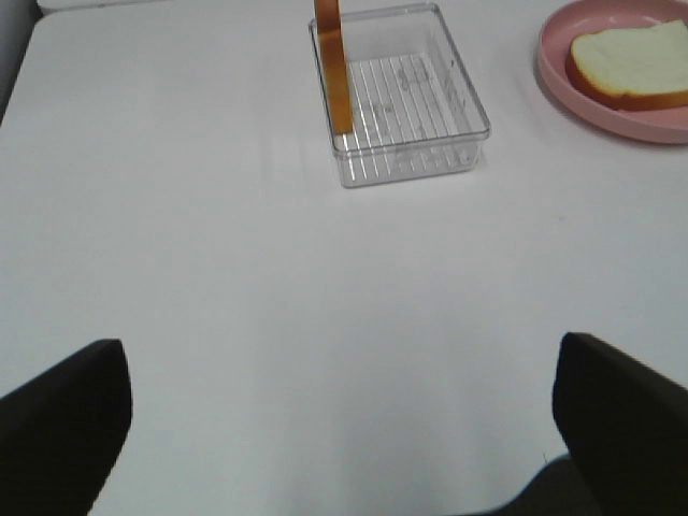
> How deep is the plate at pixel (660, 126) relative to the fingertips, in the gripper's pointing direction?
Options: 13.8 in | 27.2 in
13.8 in
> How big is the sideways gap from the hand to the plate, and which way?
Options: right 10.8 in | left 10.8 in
right 10.8 in
